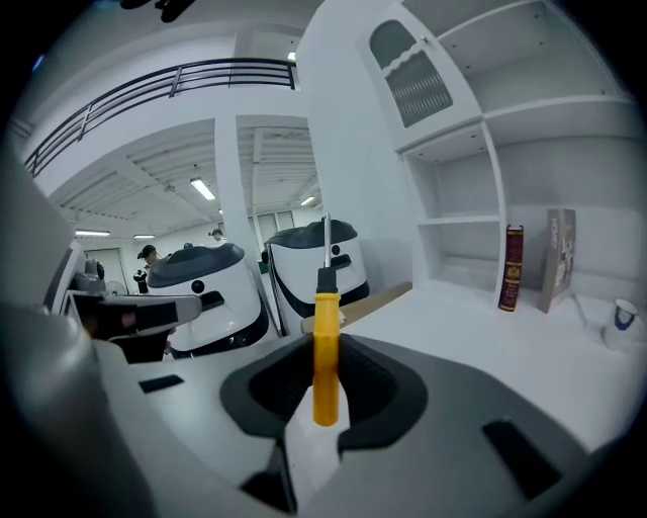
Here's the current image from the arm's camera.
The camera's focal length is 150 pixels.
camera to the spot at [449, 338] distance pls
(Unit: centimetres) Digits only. 27
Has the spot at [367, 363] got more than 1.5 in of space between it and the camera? Yes.
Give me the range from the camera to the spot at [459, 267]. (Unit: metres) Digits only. 0.54
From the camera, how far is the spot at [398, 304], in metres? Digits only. 0.47
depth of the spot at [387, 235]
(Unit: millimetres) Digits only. 934
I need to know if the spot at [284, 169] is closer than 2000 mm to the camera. No.
